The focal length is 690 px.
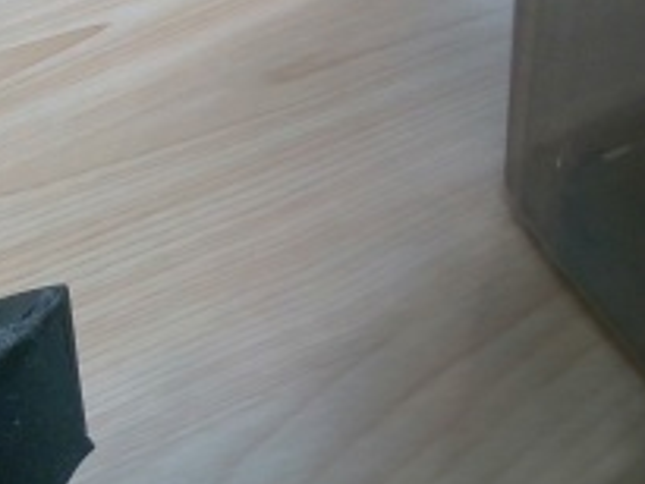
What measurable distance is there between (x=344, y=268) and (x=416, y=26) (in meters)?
0.092

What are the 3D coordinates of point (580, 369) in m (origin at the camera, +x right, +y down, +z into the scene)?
(0.056, 0.028, 0.145)

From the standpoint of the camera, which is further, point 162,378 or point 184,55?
point 184,55

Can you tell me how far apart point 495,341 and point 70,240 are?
4.33 inches

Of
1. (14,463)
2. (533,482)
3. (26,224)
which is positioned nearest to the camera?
(14,463)

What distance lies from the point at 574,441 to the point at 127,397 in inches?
3.80

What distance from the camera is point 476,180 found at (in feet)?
0.587

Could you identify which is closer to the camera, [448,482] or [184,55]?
[448,482]

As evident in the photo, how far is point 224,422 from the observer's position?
0.477 feet

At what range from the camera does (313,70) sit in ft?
0.687

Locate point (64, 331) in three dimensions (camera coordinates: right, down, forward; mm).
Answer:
(-32, 11, 85)

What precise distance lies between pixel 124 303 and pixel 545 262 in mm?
102

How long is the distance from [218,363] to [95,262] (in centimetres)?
4.5

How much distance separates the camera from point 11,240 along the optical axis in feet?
0.594

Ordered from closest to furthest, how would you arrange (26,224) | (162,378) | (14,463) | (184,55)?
1. (14,463)
2. (162,378)
3. (26,224)
4. (184,55)

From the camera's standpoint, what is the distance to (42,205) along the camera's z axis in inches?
7.36

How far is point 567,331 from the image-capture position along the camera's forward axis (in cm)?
15.0

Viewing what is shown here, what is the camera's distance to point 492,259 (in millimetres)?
164

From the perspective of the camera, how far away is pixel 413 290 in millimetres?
161

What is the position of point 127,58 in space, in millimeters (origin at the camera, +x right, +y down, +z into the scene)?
(-61, -57, 220)

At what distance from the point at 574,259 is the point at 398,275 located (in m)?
0.041

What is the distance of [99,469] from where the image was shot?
14.1cm

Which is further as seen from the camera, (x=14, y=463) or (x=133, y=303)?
(x=133, y=303)
